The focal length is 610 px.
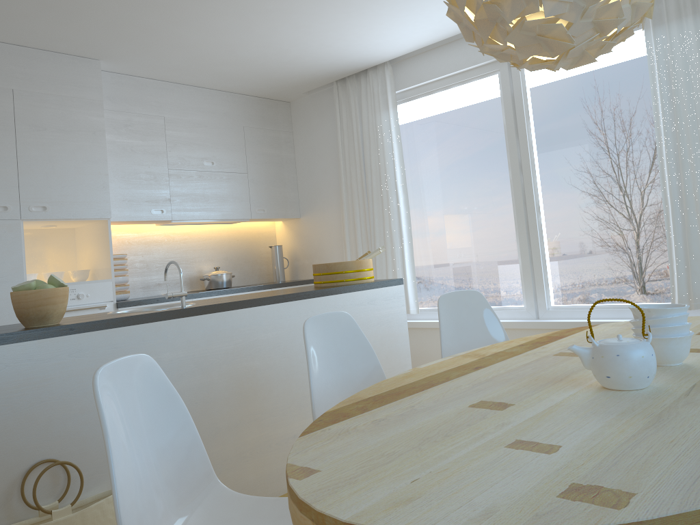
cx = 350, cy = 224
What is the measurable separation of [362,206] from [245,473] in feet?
9.44

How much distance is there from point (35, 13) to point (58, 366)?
2.32m

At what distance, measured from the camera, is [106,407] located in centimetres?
139

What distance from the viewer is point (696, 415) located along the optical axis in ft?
3.83

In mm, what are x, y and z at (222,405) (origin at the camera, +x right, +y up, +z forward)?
(-573, -815, 2719)

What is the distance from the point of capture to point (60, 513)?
205cm

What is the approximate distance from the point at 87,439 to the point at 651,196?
11.2ft

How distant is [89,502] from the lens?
7.30 feet

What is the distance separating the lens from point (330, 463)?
109 centimetres

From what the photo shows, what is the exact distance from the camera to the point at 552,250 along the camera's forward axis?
428 centimetres

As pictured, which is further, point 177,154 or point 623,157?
point 177,154

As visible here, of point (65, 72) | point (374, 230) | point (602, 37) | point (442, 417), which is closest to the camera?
point (442, 417)

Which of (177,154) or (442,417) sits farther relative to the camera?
(177,154)

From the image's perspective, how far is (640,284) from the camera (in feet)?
12.7

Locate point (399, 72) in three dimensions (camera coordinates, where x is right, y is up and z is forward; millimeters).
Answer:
(414, 1270, 5049)

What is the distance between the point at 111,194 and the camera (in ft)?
14.9

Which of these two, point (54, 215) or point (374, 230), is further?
point (374, 230)

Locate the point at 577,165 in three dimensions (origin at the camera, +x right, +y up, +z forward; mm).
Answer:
(1555, 405, 4140)

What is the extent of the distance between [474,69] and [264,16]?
5.51 ft

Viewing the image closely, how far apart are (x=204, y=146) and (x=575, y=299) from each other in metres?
3.21

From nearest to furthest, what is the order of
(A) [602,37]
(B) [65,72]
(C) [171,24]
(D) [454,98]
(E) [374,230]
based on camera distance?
(A) [602,37]
(C) [171,24]
(B) [65,72]
(D) [454,98]
(E) [374,230]

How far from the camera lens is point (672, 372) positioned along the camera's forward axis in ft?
5.08

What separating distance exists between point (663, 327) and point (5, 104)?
12.9ft
